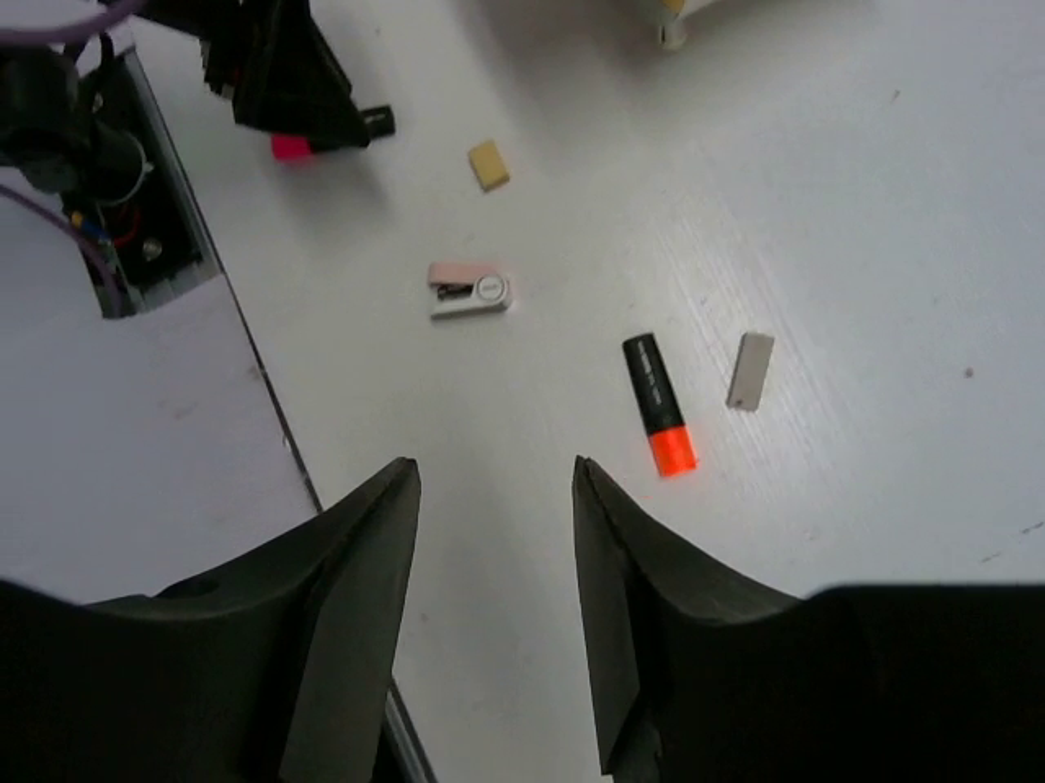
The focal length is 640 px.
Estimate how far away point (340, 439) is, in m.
0.52
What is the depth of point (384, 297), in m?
0.53
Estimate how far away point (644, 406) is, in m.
0.47
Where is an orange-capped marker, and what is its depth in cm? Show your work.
Pixel: (657, 406)
Endpoints: (635, 336), (681, 474)
Apparent size = √((681 - 635)² + (474 - 336)²) = 145 px
Actual size ≈ 10.6 cm
Depth = focal length × actual size / apparent size = 640 × 10.6 / 145 = 46.8 cm
